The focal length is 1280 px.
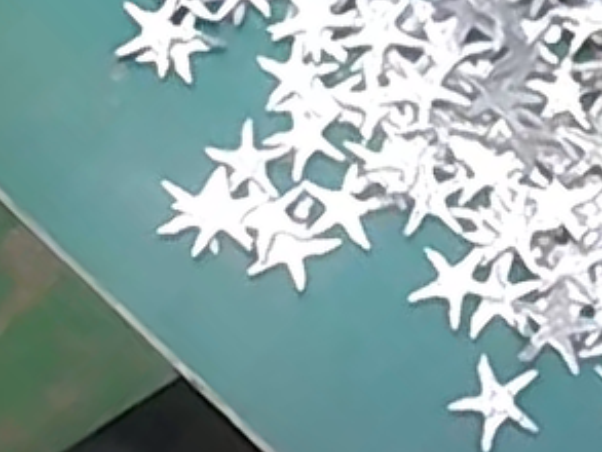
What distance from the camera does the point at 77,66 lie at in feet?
1.233

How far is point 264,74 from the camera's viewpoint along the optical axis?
0.368m

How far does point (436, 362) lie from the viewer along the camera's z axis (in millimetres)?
343

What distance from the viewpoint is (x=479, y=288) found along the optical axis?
0.346 meters

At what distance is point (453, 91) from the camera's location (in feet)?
1.181

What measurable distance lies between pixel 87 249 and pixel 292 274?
0.189 feet

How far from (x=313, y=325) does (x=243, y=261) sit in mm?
26

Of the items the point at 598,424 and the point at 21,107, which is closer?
the point at 598,424

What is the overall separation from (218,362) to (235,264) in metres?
0.027

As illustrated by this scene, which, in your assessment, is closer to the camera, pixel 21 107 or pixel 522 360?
pixel 522 360

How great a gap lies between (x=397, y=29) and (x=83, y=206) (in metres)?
0.103

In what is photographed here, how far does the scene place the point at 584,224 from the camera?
34.5 centimetres

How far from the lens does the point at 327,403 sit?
34.4 cm

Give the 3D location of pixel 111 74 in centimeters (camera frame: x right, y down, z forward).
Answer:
(-5.5, -4.4, 37.3)

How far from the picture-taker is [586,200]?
13.60 inches

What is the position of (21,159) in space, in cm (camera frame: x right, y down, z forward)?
(-8.1, -2.0, 37.4)

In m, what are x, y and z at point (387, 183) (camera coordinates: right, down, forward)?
(0.024, -0.012, 0.356)

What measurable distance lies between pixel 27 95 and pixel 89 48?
0.076ft

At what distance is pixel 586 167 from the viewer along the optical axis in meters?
0.345

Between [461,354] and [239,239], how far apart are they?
6.8cm
